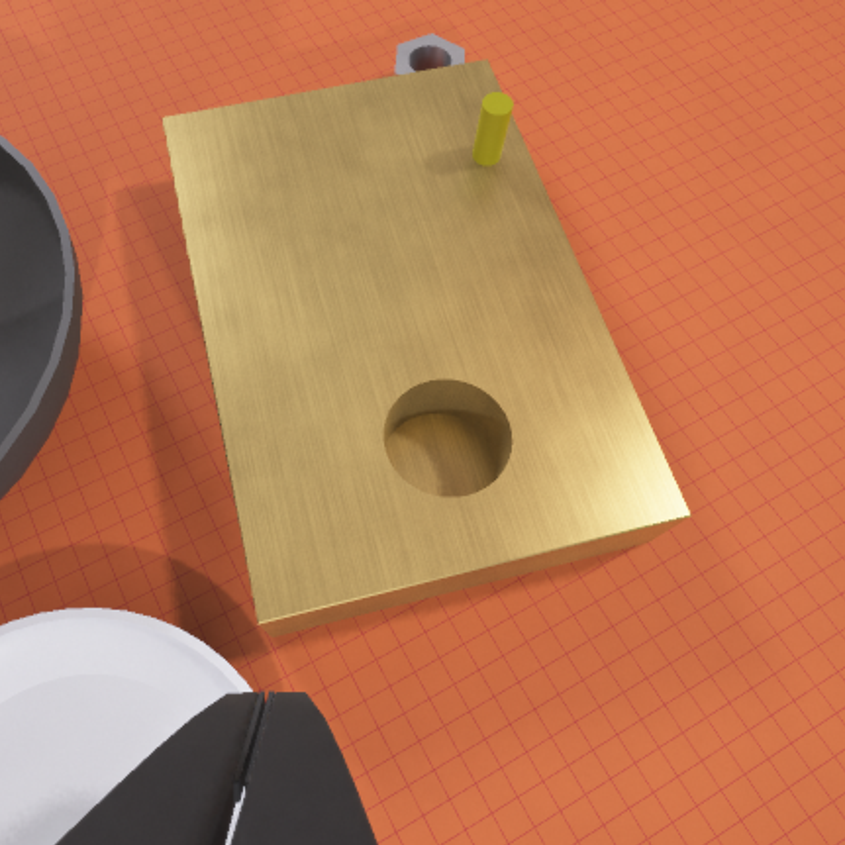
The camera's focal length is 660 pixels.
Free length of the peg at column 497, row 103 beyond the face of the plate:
24 millimetres
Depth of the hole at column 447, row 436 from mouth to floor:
27 millimetres
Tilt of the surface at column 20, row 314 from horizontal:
32 deg
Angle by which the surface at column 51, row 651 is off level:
29 deg
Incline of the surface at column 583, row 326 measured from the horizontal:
0 deg
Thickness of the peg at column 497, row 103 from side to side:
12 millimetres
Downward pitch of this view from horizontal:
64 deg
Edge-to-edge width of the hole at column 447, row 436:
43 millimetres
